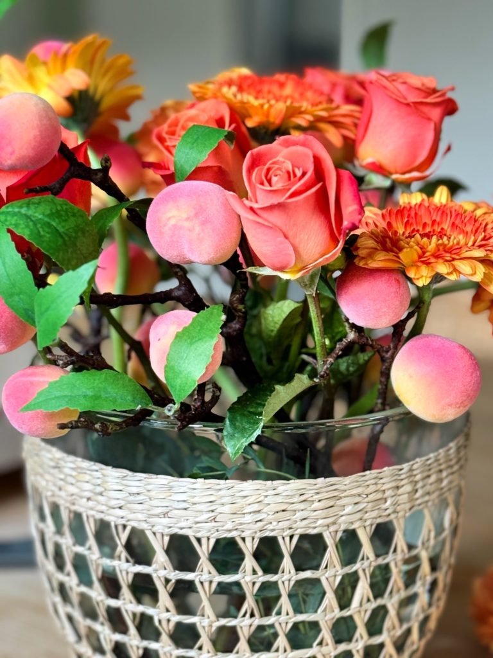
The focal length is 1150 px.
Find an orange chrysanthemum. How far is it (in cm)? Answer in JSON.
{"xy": [280, 104], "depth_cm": 53.2}
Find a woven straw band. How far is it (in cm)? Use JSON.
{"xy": [241, 498], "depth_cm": 49.5}
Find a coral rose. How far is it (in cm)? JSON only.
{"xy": [296, 204], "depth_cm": 43.7}
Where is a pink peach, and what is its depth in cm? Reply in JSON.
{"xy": [193, 223], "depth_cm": 44.7}
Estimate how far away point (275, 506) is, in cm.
49.7
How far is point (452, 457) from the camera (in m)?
0.554
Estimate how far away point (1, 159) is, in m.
0.443
